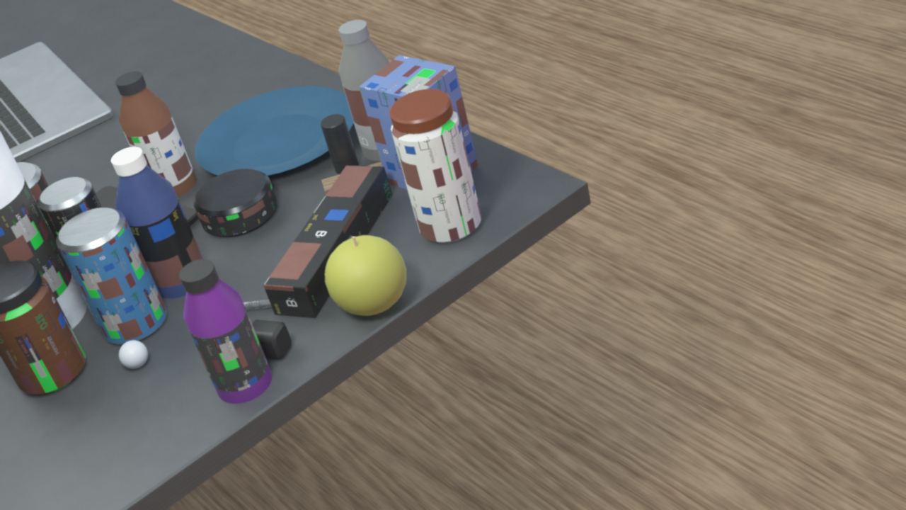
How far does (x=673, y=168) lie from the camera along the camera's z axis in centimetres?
237.1

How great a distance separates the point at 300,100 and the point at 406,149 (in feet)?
1.237

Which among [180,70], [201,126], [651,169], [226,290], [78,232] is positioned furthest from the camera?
[651,169]

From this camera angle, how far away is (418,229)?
1.211 meters

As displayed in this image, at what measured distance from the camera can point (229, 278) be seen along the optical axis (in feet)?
4.029

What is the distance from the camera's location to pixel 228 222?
127.0 centimetres

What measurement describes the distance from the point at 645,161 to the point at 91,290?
1.482 meters

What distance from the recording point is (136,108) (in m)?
1.312

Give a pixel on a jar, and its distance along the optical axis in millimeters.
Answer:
[435,165], 1138 millimeters

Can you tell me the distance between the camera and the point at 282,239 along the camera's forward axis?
1.265 metres

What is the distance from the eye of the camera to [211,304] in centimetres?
101.7

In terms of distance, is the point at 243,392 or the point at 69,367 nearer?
the point at 243,392

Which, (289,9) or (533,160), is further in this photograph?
(289,9)

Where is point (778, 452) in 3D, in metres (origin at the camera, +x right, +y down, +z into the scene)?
(0.472, 0.286, 1.758)

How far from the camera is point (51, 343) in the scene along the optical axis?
111.2 centimetres

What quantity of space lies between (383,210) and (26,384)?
0.390 meters

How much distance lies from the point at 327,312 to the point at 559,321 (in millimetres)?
980

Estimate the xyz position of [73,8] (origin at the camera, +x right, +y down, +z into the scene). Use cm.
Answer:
(-59.0, -38.3, 188.7)
